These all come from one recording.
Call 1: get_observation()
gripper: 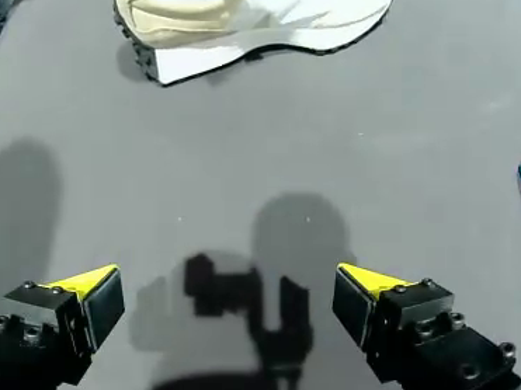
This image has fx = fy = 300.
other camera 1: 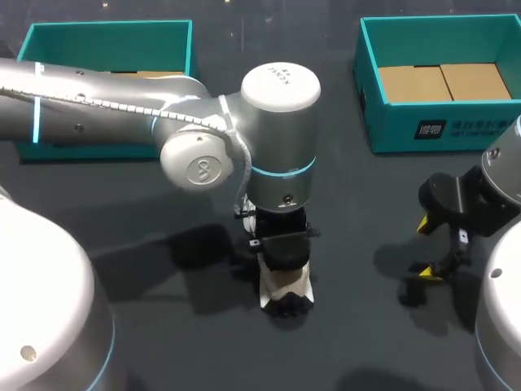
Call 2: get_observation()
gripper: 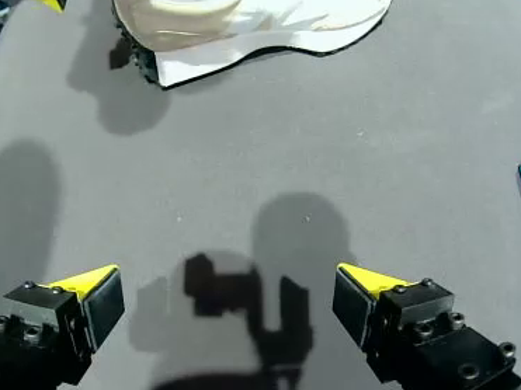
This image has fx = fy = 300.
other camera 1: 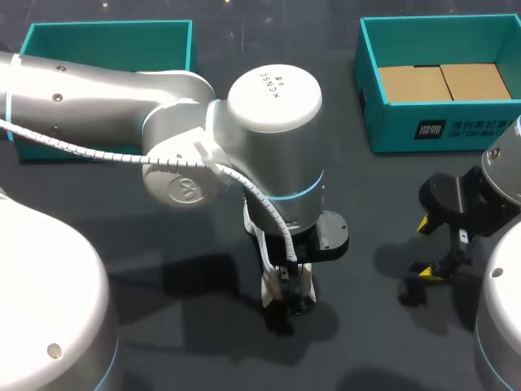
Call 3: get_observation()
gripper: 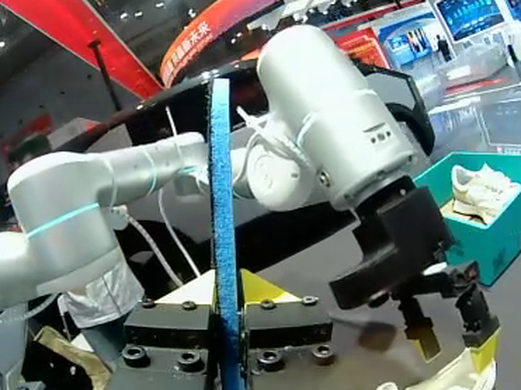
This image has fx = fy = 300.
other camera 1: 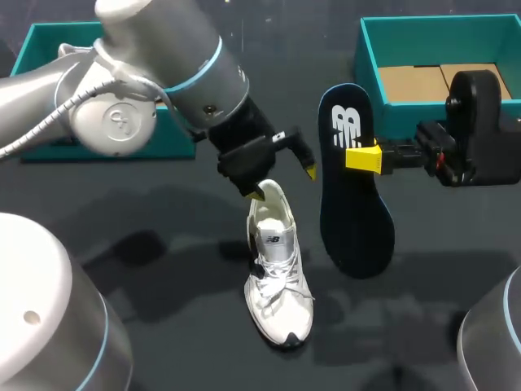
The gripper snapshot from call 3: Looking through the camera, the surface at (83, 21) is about 175.6 in away.
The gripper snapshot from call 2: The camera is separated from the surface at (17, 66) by 10.0 in.
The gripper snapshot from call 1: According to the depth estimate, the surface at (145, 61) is 9.2 in from the camera.
